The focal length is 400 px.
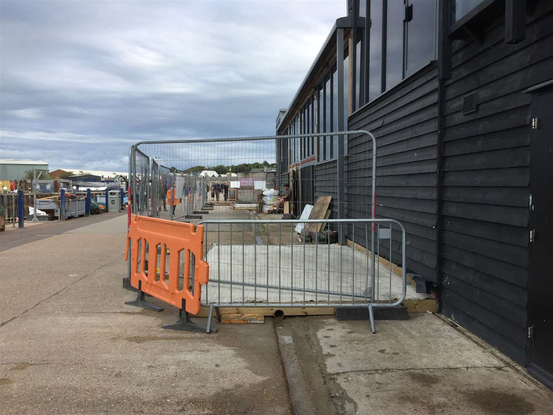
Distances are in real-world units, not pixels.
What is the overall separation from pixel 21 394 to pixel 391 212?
5.72 meters

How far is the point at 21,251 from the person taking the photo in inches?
415

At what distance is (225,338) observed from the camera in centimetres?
462

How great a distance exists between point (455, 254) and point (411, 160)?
178 centimetres

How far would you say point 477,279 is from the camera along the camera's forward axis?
172 inches

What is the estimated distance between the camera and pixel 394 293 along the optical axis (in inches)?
218

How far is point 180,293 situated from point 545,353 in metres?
3.72

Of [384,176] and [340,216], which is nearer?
[384,176]

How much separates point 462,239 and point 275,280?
276 cm

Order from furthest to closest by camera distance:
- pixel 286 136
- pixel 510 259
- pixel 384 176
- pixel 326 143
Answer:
pixel 326 143 > pixel 384 176 > pixel 286 136 > pixel 510 259

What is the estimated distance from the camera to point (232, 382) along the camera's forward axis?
11.6 ft

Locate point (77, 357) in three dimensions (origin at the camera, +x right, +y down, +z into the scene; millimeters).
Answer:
(-1979, 1487, 4008)

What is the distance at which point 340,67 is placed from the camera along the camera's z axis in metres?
9.90

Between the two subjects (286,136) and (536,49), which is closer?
(536,49)

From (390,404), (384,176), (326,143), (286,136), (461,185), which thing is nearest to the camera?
(390,404)

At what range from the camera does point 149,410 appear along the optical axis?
307cm

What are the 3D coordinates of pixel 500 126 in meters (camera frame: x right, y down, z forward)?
(2.22, -0.80, 4.00)

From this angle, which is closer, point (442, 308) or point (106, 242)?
point (442, 308)

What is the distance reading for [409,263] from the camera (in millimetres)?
6227

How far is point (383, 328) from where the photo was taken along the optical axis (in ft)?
15.7

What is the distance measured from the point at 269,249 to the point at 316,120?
685 centimetres

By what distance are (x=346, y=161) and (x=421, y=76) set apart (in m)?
3.58

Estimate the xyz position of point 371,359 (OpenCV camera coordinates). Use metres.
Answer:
(0.92, 1.48, 3.93)
